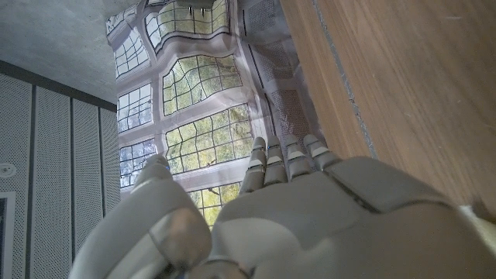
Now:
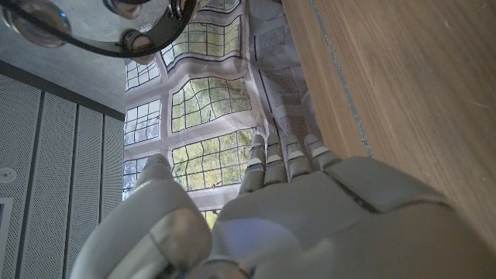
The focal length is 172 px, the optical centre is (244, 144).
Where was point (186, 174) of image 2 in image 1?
[180, 156]
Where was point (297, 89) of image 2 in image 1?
[289, 62]
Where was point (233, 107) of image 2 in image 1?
[224, 84]
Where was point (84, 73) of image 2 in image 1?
[73, 64]
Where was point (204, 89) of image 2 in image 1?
[193, 68]
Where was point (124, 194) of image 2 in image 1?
[122, 180]
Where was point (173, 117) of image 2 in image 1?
[165, 100]
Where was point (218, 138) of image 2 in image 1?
[210, 117]
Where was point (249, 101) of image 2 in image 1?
[239, 78]
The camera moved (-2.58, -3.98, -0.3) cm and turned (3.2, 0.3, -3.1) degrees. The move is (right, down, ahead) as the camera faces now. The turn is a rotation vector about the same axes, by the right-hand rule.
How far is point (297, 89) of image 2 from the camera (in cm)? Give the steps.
Match in image 1: (289, 62)
Lens distortion: small, but non-square pixels can throw off triangulation
Depth by eye: about 63.9 cm
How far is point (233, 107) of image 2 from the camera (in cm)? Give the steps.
Match in image 1: (224, 84)
Lens distortion: small, but non-square pixels can throw off triangulation
Depth by eye: about 60.5 cm
